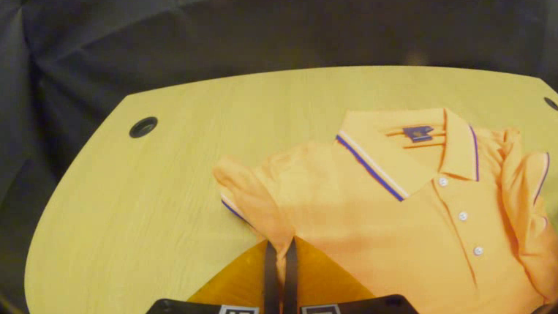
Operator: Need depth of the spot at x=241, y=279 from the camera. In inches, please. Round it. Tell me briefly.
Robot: Around 4 inches.
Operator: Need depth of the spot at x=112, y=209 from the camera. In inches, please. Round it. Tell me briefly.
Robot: It's 8 inches away.
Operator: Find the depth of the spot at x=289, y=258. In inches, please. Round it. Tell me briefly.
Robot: Depth: 5 inches.
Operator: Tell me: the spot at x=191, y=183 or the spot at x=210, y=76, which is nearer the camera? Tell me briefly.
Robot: Pretty sure it's the spot at x=191, y=183.
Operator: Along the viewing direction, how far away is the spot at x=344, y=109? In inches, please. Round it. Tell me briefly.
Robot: 12 inches.
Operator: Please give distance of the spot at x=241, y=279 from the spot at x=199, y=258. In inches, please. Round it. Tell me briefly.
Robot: 4 inches
